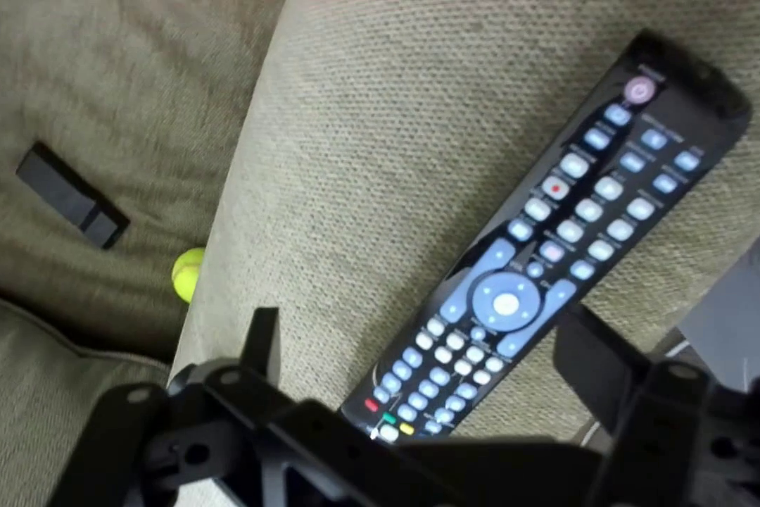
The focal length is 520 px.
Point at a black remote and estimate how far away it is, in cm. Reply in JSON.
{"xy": [656, 125], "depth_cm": 17.5}
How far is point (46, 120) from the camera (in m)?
0.533
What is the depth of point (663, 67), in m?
0.173
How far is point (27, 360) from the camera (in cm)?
52.8
